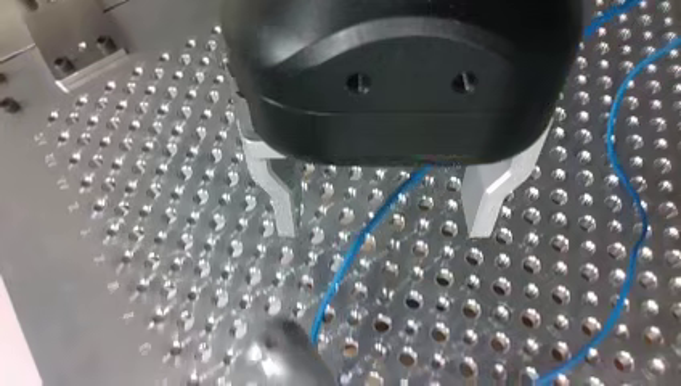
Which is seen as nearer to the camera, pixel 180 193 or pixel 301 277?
pixel 301 277

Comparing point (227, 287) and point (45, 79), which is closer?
point (227, 287)

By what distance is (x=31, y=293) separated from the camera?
0.26m

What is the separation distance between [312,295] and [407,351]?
5.5 centimetres

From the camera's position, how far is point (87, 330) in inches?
9.82

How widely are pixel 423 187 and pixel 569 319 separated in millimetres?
99

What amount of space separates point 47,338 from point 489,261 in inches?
9.03

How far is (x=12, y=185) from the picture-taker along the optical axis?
0.29 meters

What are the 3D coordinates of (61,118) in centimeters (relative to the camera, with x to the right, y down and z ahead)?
(-18.1, -5.7, 31.1)

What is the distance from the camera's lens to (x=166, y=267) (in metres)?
0.26

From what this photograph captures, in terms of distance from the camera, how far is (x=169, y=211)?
10.87 inches

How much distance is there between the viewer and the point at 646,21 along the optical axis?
1.051 ft

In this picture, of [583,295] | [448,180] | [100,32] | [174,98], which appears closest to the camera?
[583,295]

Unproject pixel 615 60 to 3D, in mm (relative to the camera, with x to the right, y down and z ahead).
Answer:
(169, -93, 307)

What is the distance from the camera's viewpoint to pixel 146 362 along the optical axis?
241 mm

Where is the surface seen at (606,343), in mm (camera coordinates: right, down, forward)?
(123, 64, 232)

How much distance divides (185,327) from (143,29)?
21.7cm

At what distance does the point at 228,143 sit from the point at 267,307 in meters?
0.11

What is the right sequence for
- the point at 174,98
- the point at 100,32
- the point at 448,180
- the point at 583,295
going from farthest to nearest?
the point at 100,32 → the point at 174,98 → the point at 448,180 → the point at 583,295

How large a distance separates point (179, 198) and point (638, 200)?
0.833ft

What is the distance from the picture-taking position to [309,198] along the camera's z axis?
27.5 centimetres

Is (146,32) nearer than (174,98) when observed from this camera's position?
No

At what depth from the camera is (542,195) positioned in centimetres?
26.9
